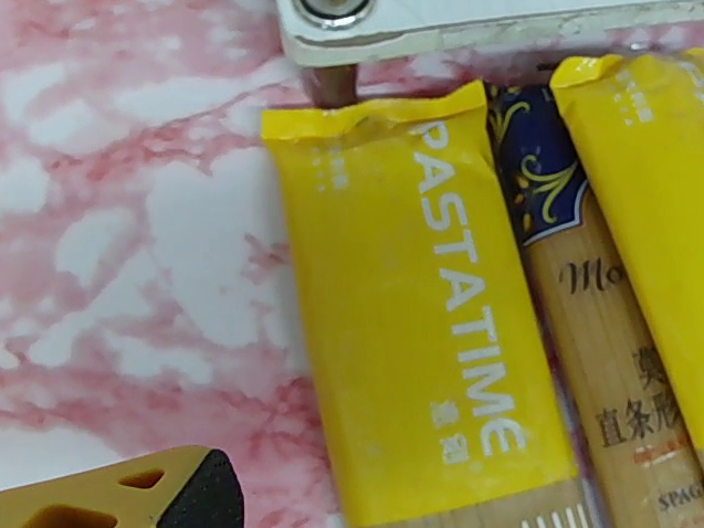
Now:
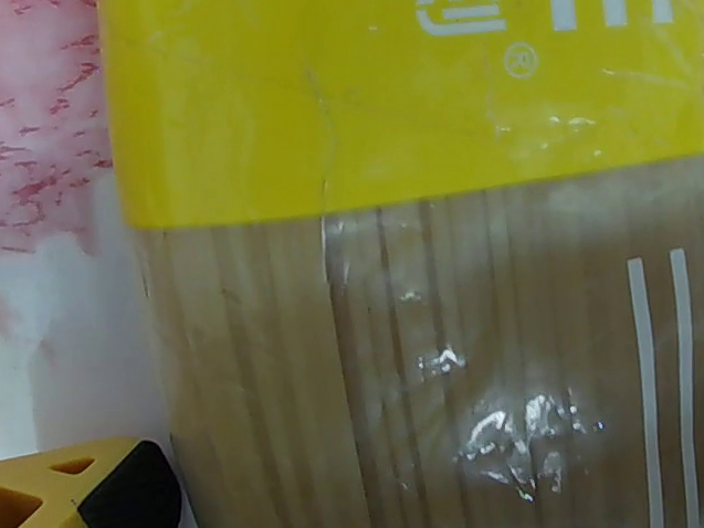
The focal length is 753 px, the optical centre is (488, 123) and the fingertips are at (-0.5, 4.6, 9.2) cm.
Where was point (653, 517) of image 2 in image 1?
out of view
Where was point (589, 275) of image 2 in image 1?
out of view
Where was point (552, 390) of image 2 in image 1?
out of view
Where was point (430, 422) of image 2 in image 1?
out of view
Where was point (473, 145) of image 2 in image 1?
[464, 492]
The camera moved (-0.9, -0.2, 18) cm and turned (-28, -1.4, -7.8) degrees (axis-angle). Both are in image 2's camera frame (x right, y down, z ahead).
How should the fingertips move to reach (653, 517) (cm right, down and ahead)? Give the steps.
Same point in image 1: out of view, so can't triangulate
Depth by eye: about 8.3 cm
Right of the camera: about 2.1 cm
Down from the camera: about 5.0 cm
From the fingertips = (right, down, depth) - fingertips = (2.1, 5.0, 8.3) - (-0.5, 4.6, 9.2) = (2.6, 0.4, -0.9) cm
Between the fingers? maybe
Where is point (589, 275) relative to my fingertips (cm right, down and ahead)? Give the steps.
Same point in image 1: out of view, so can't triangulate
Depth by eye: about 8.0 cm
Right of the camera = (x - centre x) * depth / focal length = (589 - 488) * 8.0 / 753 = 1.1 cm
Down from the camera = (y - centre y) * depth / focal length = (275 - 123) * 8.0 / 753 = 1.6 cm
From the fingertips = (right, down, depth) - fingertips = (1.1, 1.6, 8.0) - (-0.5, 4.6, 9.2) = (1.6, -3.0, -1.2) cm
Between the fingers? no
